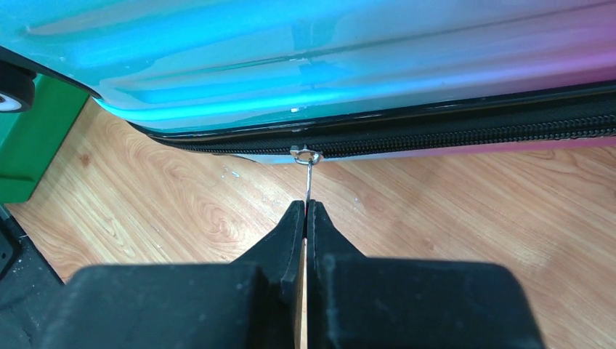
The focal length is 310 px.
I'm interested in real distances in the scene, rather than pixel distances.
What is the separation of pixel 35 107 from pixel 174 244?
21.5cm

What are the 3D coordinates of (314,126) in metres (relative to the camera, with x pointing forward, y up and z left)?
(0.142, 0.021, -0.005)

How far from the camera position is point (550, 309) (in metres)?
0.204

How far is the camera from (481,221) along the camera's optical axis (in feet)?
0.737

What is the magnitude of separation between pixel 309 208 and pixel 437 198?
0.470 ft

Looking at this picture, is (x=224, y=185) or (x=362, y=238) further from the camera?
(x=224, y=185)

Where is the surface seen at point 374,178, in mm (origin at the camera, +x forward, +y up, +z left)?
(253, -5, -56)

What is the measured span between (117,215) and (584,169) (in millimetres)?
410

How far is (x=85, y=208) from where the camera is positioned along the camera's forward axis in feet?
1.129

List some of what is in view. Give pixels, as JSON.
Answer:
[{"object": "zipper", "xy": [473, 134]}]

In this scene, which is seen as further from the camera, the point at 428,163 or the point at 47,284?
the point at 47,284

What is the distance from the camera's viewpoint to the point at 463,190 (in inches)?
9.10

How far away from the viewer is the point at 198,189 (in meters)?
0.303

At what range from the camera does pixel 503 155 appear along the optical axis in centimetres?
22.7

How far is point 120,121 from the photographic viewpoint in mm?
350

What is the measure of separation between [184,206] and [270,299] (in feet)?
0.927

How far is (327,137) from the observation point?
5.62 inches
